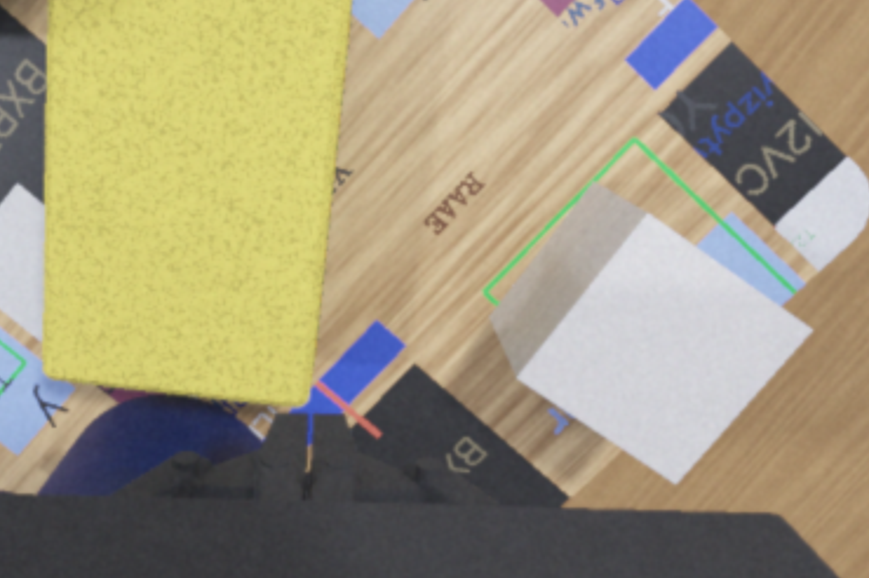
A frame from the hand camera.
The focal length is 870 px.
[request] How far must the end effector move forward until its tips are level with the block @ <640, 332>? Roughly is fine. Say it as you would aloud.
[reply] four centimetres
[request] What 3D move, in the hand's own frame, puts the fingertips on the sponge @ <189, 170>? Roughly is fine. Say it as you would aloud.
[reply] three centimetres left, five centimetres up, five centimetres forward
[request] how far to pixel <275, 306> from gripper tips in each direction
Roughly is fine. Say it as you would aloud.
[reply] one centimetre left, one centimetre up, five centimetres forward
[request] Would you say pixel <755, 280> is less than 11 centimetres from the gripper's fingertips? Return a boolean.
[reply] false
[request] left shift needed to align gripper with the block @ <640, 332>? Return a boolean.
[reply] false
